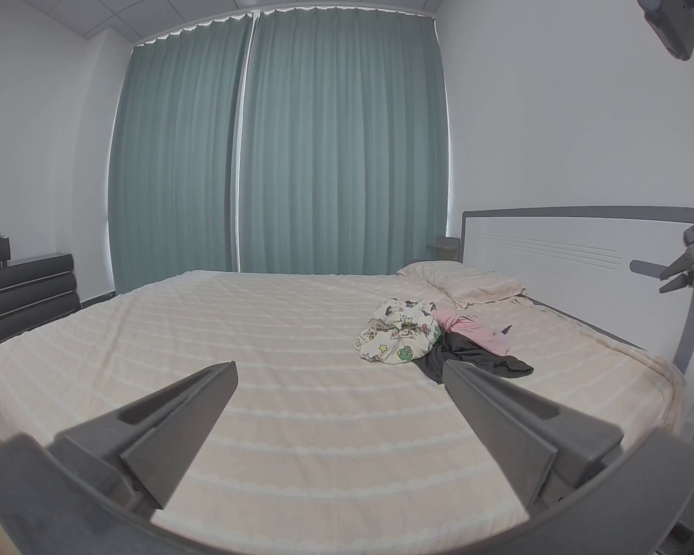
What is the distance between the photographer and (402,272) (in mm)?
1617

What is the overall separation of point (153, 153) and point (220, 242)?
45.85 inches

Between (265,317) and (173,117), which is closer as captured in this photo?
(265,317)

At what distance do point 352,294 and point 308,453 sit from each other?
83.1 centimetres

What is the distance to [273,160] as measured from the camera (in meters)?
1.650

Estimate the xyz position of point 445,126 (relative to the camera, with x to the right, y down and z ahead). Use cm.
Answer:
(87.2, -128.6, 164.1)

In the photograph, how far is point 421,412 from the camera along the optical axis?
40.3 centimetres

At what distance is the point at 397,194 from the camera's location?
179.0 cm

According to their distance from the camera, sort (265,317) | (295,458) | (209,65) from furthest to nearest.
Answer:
1. (209,65)
2. (265,317)
3. (295,458)

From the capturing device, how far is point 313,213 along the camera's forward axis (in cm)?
177.9

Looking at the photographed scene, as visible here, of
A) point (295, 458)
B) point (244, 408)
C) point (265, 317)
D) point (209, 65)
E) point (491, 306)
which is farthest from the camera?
point (209, 65)

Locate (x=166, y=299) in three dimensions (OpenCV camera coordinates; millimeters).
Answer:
(-840, 121, 896)

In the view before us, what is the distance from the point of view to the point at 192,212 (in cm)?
170.8

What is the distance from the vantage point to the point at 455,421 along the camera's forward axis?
37.3 cm

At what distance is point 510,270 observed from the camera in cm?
107.3

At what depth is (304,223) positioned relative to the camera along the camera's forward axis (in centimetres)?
179.3

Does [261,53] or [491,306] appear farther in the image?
[261,53]

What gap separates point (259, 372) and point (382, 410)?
0.961 ft

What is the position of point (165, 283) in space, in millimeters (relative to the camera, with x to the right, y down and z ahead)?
(-1077, 57, 1139)

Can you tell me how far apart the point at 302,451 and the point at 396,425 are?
0.169 m

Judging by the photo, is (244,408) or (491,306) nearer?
(244,408)

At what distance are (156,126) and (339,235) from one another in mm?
2092

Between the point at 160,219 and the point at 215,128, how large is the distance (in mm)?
986
